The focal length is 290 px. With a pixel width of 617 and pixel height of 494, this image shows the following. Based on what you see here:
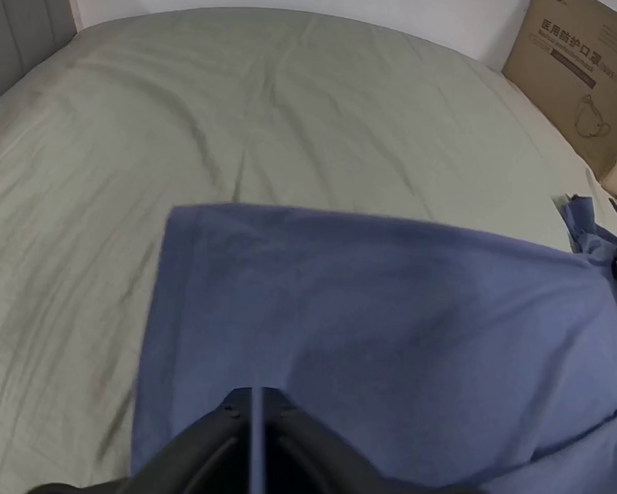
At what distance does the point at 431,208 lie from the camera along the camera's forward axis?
0.249 meters

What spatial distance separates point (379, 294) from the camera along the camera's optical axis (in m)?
0.178

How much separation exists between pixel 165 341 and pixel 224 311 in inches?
1.53

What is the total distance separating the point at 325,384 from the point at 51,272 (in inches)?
7.70

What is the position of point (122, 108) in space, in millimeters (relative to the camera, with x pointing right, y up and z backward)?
(-204, 165, -261)

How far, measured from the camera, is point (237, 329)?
15.0cm

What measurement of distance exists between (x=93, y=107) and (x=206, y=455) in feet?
1.255

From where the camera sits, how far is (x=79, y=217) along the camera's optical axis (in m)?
0.174

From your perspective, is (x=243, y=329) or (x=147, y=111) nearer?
(x=243, y=329)

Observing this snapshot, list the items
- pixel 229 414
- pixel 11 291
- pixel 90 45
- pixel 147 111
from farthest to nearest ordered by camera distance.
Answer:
pixel 90 45
pixel 147 111
pixel 11 291
pixel 229 414

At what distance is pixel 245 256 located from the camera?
174 millimetres

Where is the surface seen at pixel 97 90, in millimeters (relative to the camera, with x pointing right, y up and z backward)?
(-273, 223, -284)

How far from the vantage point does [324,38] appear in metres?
0.500

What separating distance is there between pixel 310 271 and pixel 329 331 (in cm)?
3.9

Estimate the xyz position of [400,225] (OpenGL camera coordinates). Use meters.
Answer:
(0.071, 0.017, -0.217)

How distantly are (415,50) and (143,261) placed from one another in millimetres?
777

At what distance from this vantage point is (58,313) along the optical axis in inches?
5.22

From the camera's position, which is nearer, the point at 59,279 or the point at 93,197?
the point at 59,279

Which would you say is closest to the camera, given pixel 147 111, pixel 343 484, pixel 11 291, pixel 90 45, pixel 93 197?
pixel 343 484

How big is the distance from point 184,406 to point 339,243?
5.45 inches

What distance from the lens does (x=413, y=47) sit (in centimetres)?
62.9

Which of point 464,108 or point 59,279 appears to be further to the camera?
point 464,108

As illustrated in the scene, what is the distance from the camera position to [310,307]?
0.166 metres
